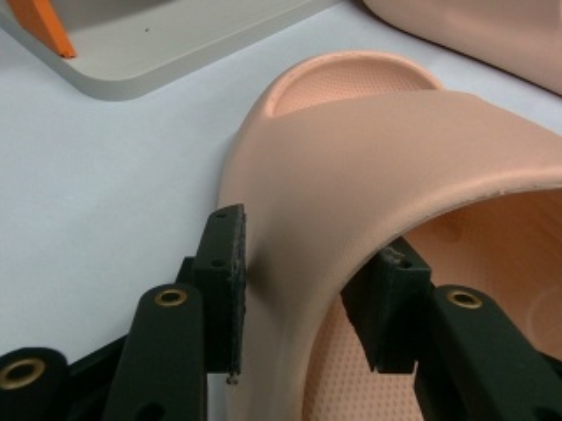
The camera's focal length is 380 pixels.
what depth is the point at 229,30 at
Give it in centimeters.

Around 22.3 centimeters.

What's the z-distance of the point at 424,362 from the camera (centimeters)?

Roughly 7.1 centimeters from the viewpoint.

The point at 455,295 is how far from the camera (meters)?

Around 0.072 meters.

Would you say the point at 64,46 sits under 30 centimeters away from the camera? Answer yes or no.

yes

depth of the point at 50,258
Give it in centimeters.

That's 12.7 centimeters.

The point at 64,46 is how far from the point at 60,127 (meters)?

Just about 0.042 meters.

